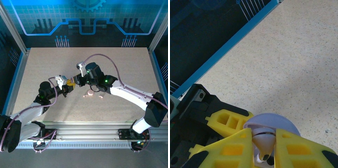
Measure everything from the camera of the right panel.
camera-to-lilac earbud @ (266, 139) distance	3.2 inches
